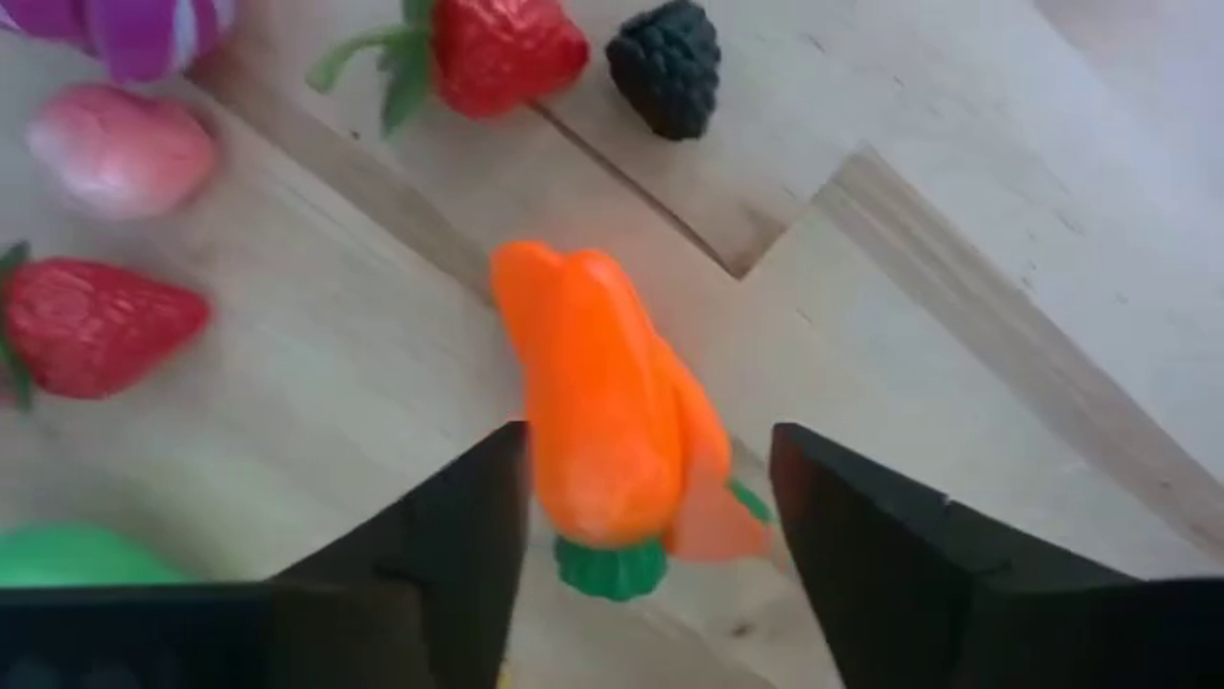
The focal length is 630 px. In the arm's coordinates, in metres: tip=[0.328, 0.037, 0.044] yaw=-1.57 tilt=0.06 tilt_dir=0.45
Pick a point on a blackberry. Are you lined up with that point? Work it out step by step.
Blackberry: pixel (666, 69)
Going straight down, the gripper lands at: (666, 422)
Error right in the image ≈ 0.000 m
Error up in the image ≈ 0.065 m
Image right, in the arm's axes = (cos(yaw), sin(yaw)) = (cos(-1.57), sin(-1.57)) = (0.001, -1.000)
Image up, in the arm's axes = (-sin(yaw), cos(yaw)) = (1.000, 0.001)
Move = error right × image right + error up × image up = 0.000 × (0.001, -1.000) + 0.065 × (1.000, 0.001) = (0.065, 0.000) m
Target = tip + move = (0.328, 0.037) + (0.065, 0.000) = (0.393, 0.037) m
Distance to move = √(0.065² + 0.000²) = 0.065 m
Lined up (within 0.02 m)? 0.065 ≥ 0.02, so no
